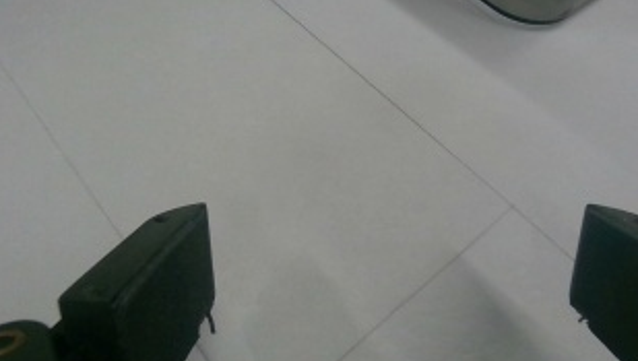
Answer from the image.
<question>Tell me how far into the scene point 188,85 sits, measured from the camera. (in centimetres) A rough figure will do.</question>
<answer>Approximately 16 centimetres.</answer>
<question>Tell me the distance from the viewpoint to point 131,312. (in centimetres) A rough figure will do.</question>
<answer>Estimated at 6 centimetres.</answer>
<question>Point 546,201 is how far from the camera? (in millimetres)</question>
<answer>It's 133 millimetres away.</answer>
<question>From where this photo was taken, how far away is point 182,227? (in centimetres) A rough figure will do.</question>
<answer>Maybe 8 centimetres.</answer>
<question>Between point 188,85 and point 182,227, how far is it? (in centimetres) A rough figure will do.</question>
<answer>Around 9 centimetres.</answer>
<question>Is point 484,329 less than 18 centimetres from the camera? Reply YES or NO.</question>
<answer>YES</answer>
